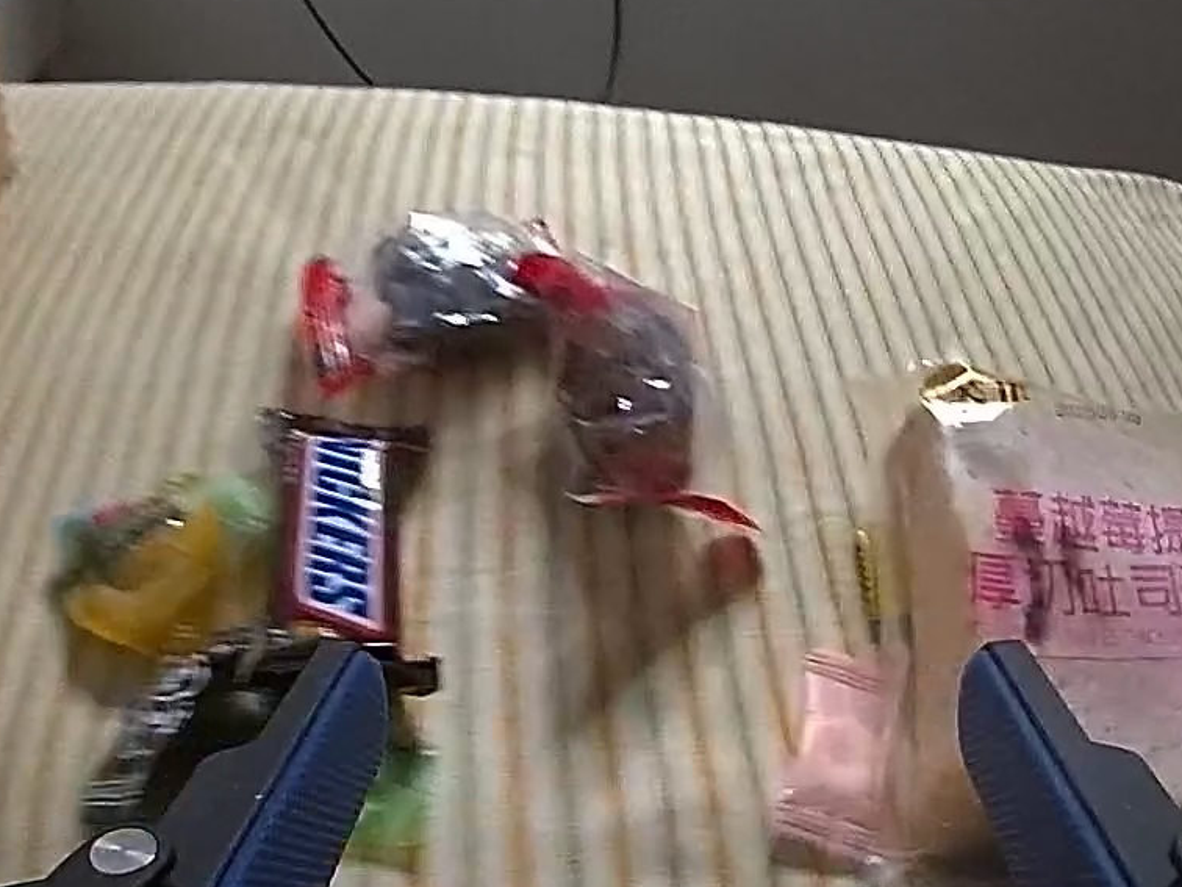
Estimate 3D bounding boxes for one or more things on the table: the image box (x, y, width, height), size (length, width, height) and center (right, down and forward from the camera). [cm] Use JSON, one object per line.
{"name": "brown chocolate bar", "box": [263, 411, 165, 234], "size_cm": [6.3, 3.8, 1.8], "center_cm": [-5.6, 1.7, 19.9]}
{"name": "red clear snack packet", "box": [514, 247, 244, 286], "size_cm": [6.8, 3.3, 3.4], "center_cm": [0.6, -0.8, 22.0]}
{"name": "red clear snack packet", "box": [297, 211, 253, 186], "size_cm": [6.0, 3.6, 2.8], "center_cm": [-4.2, -3.1, 23.6]}

